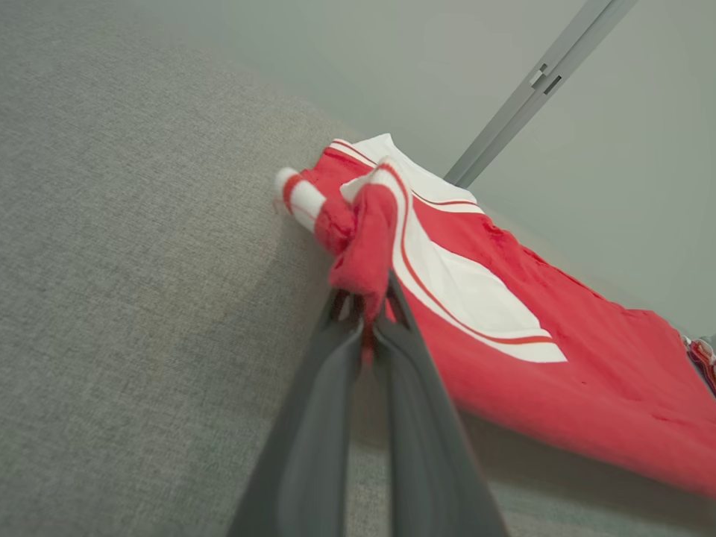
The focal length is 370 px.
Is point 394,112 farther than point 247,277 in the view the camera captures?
Yes

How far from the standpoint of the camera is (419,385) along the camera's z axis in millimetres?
70

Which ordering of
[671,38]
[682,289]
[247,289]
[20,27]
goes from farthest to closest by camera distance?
1. [682,289]
2. [671,38]
3. [20,27]
4. [247,289]

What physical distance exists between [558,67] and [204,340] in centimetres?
67.1

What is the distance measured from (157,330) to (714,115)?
895mm

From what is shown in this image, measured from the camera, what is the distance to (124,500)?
10.4 centimetres

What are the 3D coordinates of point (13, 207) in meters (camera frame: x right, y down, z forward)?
(-0.134, -0.024, 0.134)

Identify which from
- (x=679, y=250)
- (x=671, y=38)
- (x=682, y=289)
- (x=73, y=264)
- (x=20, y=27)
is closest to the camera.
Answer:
(x=73, y=264)

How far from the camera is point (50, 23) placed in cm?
21.8

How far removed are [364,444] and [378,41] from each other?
0.581 metres

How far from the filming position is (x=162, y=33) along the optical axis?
0.921 feet

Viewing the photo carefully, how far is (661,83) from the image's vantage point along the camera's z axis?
57.5 centimetres

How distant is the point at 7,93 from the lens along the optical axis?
6.49 inches

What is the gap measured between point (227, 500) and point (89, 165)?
155 mm

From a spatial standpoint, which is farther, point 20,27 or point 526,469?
point 20,27

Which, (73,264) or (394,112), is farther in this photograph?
(394,112)

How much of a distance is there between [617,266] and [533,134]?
0.433 meters

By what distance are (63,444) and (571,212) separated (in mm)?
859

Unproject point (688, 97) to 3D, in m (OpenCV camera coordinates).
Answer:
(0.562, -0.291, 0.588)

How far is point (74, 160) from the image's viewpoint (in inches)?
6.30

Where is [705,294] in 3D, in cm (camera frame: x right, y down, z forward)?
(89.4, 6.9, 91.0)

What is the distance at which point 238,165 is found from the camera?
213mm

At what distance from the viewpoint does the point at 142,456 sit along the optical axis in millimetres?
112
